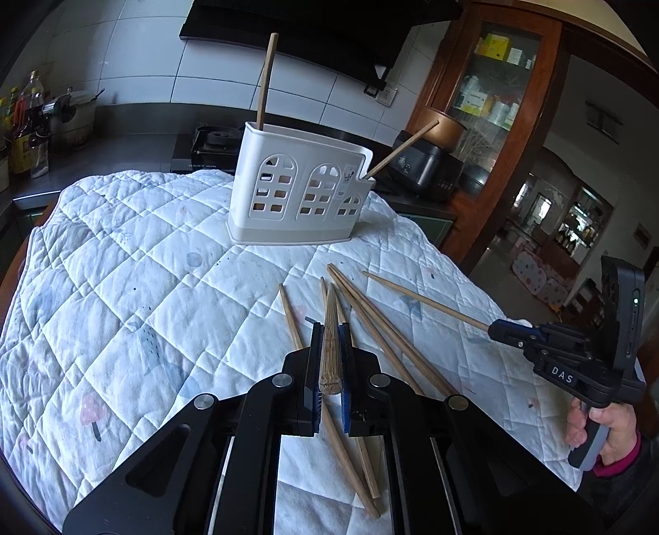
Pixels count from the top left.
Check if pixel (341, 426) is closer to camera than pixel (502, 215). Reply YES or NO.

YES

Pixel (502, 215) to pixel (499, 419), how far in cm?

112.0 cm

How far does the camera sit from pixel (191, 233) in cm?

28.6 cm

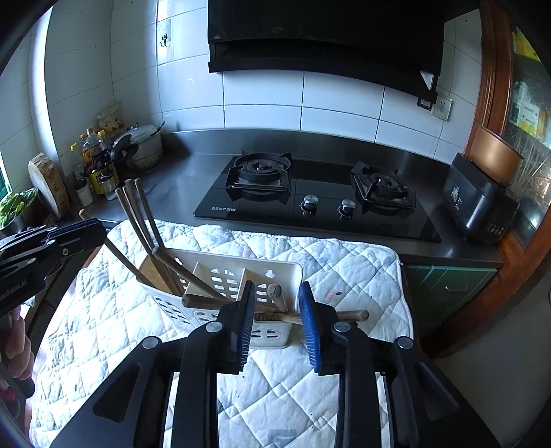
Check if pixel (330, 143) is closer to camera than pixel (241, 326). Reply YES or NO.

NO

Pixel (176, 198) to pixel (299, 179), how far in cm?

42.2 cm

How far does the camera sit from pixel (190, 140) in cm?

86.1 cm

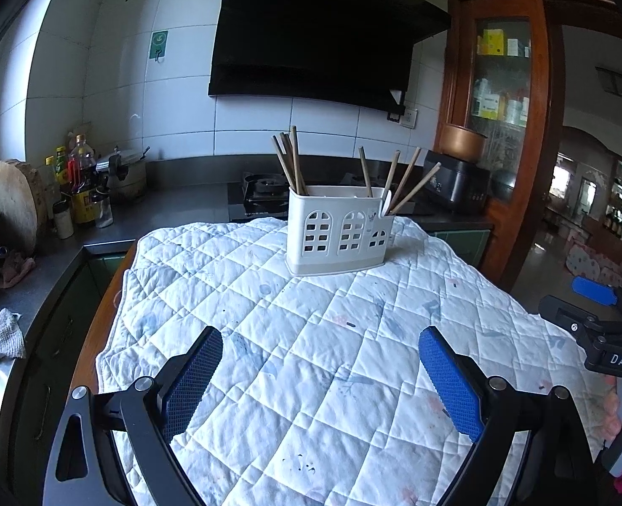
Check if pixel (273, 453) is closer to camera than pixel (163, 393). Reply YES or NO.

NO

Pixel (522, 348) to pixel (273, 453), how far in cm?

40.4 cm

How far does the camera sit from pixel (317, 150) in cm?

114.7 cm

